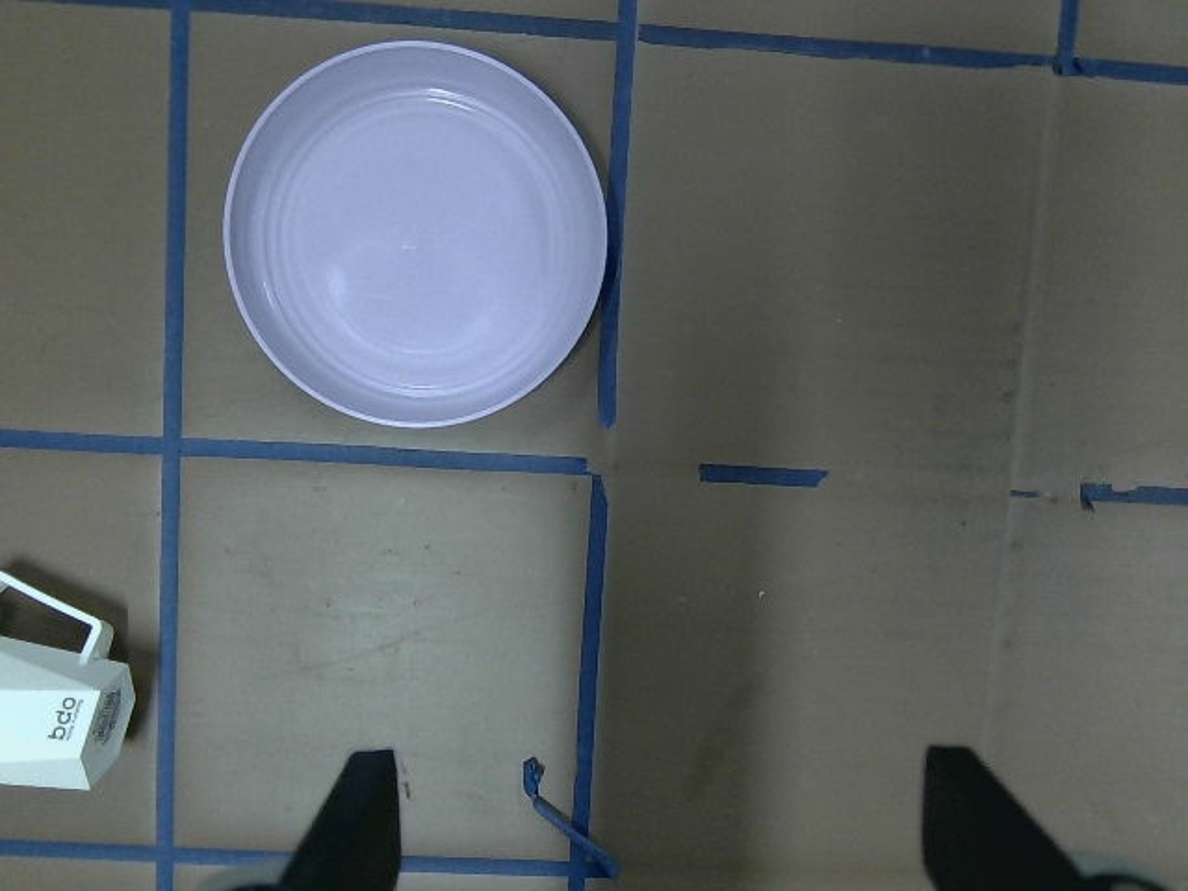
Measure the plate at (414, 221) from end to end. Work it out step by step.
True span ≈ 19.4 cm
Opposite edges: (414, 41), (414, 426)
Span in the image = 426 − 41 = 385 px
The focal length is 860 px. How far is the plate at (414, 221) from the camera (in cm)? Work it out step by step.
Distance from the camera = focal length × true span ÷ span in the image = 860 × 19.4 ÷ 385 = 43.3 cm
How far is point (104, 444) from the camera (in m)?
0.461
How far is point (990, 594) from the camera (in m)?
0.484
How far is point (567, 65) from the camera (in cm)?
45.1
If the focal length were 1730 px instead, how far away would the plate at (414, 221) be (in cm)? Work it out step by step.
Distance from the camera = focal length × true span ÷ span in the image = 1730 × 19.4 ÷ 385 = 87.2 cm
